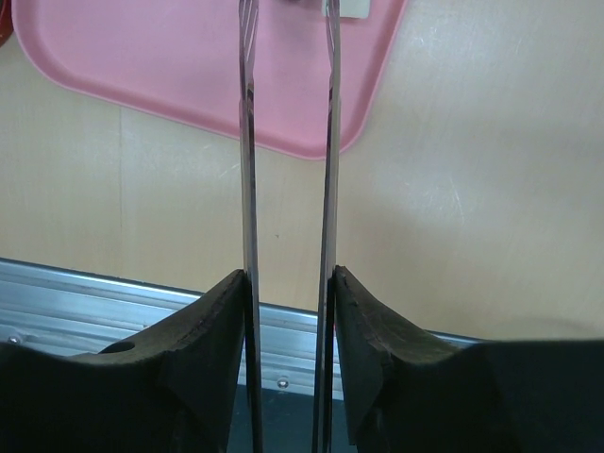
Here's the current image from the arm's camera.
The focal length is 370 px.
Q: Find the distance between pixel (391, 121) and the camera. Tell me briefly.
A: From the viewpoint of this photo, pixel (391, 121) is 24.8cm away.
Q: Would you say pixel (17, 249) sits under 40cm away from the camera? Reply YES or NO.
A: YES.
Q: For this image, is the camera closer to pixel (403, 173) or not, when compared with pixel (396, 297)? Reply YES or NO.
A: YES.
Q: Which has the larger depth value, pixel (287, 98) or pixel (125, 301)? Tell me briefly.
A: Of pixel (287, 98) and pixel (125, 301), the one with the larger depth is pixel (125, 301).
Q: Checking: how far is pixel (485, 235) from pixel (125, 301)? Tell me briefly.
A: The distance separating pixel (485, 235) and pixel (125, 301) is roughly 29.3cm.
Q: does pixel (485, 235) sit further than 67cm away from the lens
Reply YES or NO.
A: NO.
